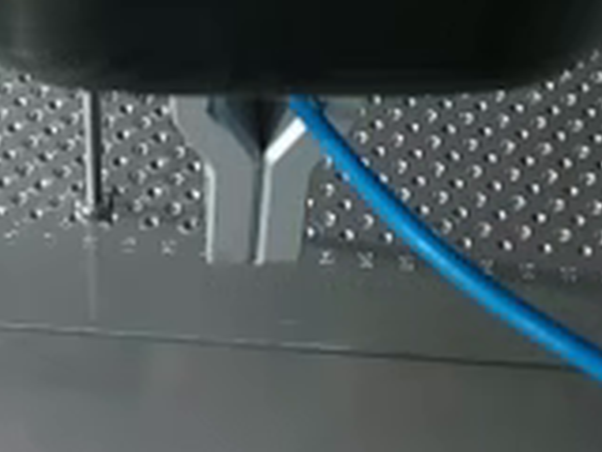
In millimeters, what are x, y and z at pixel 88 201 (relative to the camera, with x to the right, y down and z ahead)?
(-109, -12, 578)

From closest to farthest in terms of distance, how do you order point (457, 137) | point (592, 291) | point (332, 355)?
1. point (332, 355)
2. point (592, 291)
3. point (457, 137)

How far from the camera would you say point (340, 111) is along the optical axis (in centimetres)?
64.5

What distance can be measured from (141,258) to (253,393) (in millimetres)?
93

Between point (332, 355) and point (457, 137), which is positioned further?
point (457, 137)

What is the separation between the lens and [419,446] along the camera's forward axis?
1.709 feet

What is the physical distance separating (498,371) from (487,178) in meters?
0.12

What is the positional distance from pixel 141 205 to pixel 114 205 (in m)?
0.01

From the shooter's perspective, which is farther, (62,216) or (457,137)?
(457,137)

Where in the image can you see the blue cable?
(528, 314)

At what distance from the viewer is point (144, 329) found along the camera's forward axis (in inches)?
21.29

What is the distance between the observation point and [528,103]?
671 millimetres

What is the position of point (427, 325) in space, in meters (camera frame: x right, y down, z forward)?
(0.059, 0.047, 0.562)

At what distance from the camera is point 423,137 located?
64.3 centimetres

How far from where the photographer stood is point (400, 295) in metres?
0.57

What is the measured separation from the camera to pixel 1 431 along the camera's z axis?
498 millimetres

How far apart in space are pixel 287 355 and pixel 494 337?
0.10 meters

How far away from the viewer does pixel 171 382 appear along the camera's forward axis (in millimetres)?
525
